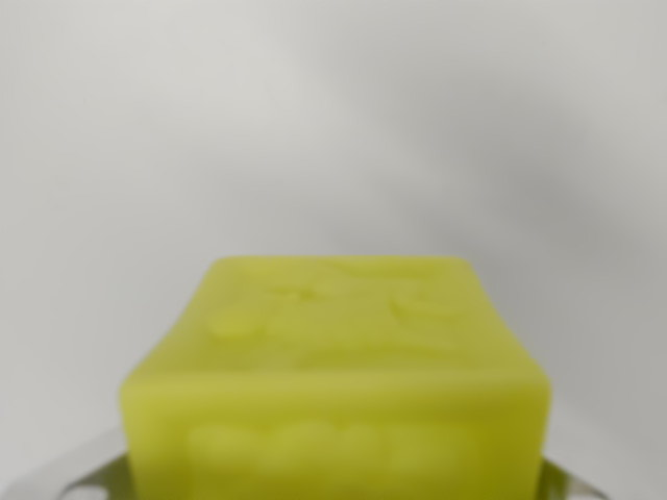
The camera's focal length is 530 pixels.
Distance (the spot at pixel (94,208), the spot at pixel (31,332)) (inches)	3.6
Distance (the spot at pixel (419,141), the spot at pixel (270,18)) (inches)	4.0
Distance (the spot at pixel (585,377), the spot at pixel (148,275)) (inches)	10.9
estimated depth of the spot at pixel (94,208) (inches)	12.0
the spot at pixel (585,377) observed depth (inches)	13.1
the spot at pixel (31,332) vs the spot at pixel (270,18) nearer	spot at pixel (270,18)
